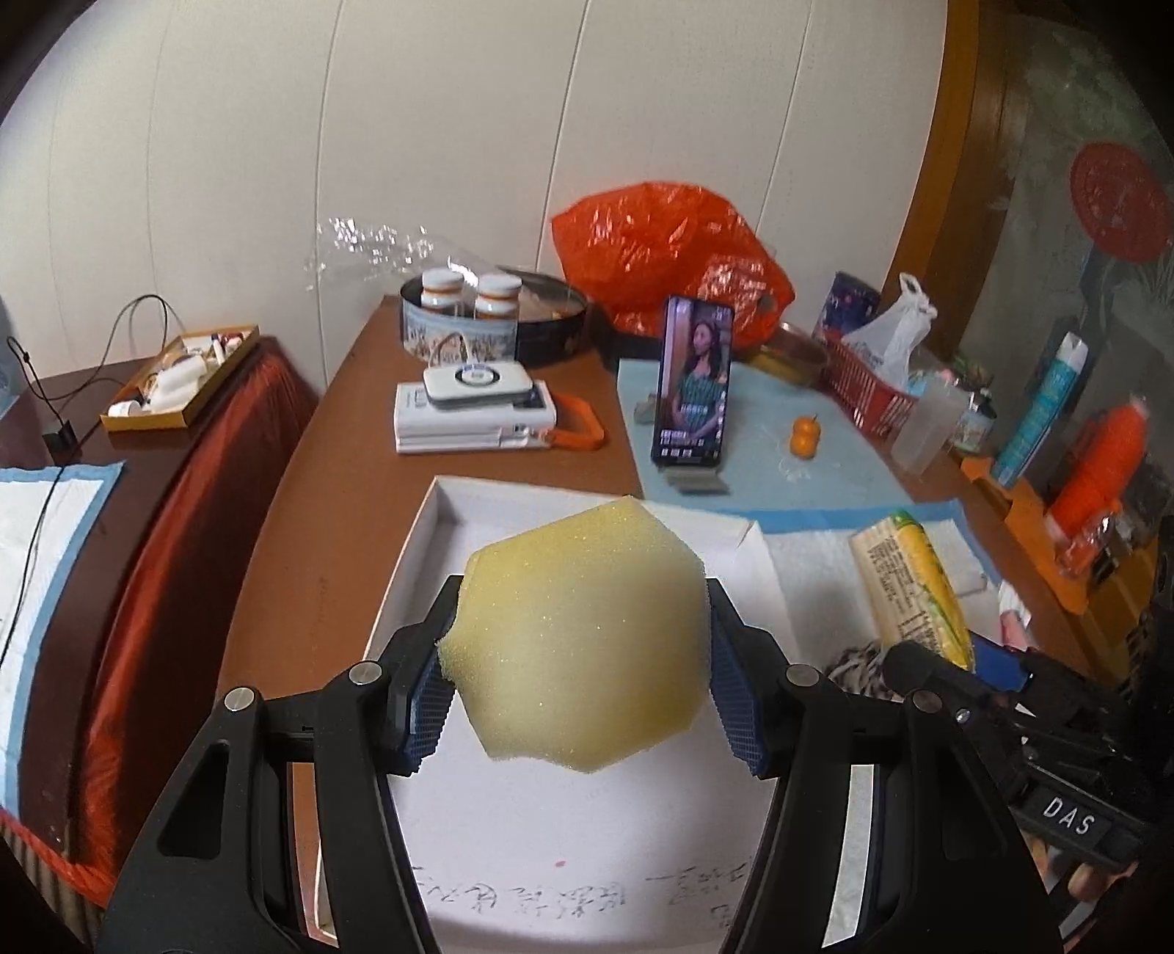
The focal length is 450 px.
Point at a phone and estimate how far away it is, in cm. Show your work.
Location: (698, 329)
Edges: (685, 465), (701, 300)
Apparent size = sqrt((701 - 685)^2 + (465 - 300)^2) = 166 px
Physical size ≈ 15.7 cm
Distance from the camera = focal length * physical size / apparent size = 450 * 15.7 / 166 = 42.6 cm
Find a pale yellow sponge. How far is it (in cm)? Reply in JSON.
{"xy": [577, 643], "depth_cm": 8.1}
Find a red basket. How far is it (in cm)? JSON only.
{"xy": [874, 405], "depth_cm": 57.1}
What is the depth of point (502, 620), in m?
0.084
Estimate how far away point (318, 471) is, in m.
0.348
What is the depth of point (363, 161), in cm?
52.3
